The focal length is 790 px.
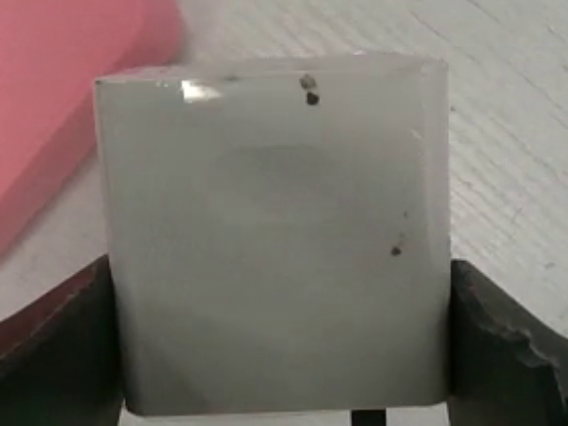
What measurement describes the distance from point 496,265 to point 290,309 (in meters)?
0.137

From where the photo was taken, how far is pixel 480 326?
0.113m

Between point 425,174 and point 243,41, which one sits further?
point 243,41

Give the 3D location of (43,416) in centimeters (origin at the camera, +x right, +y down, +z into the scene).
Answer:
(-3.1, 2.6, 10.4)

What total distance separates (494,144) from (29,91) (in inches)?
5.35

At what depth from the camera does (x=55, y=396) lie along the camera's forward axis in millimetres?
109

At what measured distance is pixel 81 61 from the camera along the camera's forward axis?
194 millimetres

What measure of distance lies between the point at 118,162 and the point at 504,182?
154 mm

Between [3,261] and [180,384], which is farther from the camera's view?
[3,261]

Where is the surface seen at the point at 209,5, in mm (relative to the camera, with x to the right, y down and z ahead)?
(-22, -63, 239)

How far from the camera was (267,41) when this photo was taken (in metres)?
0.240

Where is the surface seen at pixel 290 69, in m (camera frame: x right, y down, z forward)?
(0.001, -0.022, 0.120)

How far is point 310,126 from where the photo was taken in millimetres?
118

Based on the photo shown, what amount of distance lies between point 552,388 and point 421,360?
41 millimetres

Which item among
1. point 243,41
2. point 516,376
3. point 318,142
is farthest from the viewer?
point 243,41

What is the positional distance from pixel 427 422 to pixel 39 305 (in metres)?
0.161

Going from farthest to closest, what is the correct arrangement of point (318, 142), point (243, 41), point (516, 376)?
point (243, 41), point (318, 142), point (516, 376)

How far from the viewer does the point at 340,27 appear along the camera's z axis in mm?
240

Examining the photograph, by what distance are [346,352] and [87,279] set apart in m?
0.043

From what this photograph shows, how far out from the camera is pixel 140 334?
0.126 m

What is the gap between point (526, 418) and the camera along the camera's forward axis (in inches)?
3.52

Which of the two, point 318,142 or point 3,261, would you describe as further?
point 3,261

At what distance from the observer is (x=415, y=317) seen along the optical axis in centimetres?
12.4
